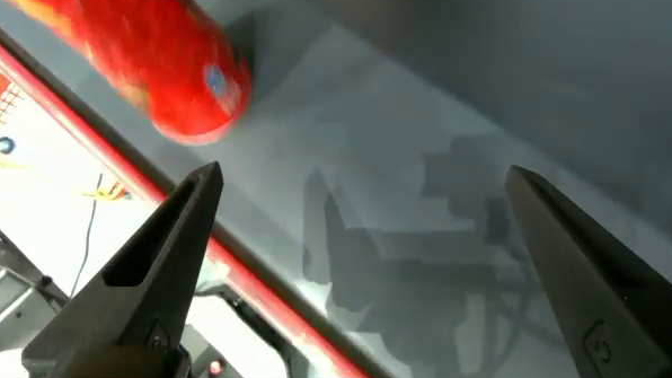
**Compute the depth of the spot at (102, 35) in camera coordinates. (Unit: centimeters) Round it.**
It's about 15cm away.

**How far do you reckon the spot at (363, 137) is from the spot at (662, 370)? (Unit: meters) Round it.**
Roughly 0.18m.

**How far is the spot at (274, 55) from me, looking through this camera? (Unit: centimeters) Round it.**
Roughly 25cm from the viewpoint.

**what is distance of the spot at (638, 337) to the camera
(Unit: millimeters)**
68mm.

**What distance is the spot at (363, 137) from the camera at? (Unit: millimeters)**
Around 226mm.

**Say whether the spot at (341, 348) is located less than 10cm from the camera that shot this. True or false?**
False.

